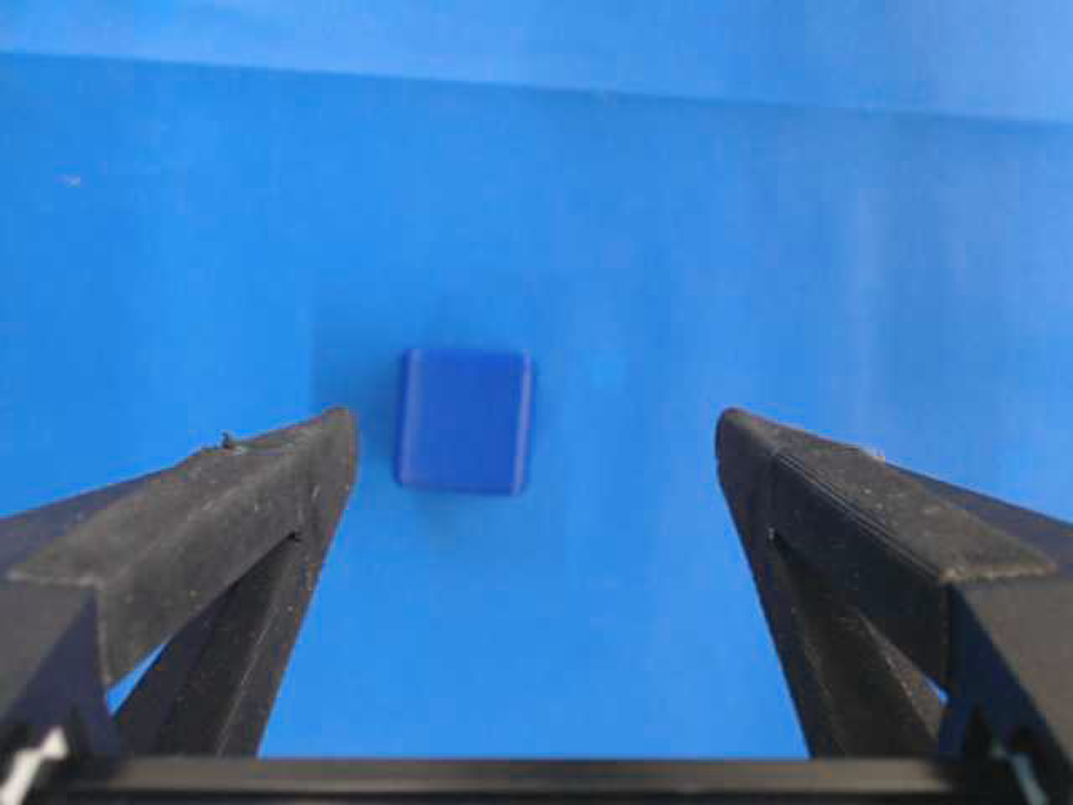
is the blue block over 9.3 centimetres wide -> Nope.
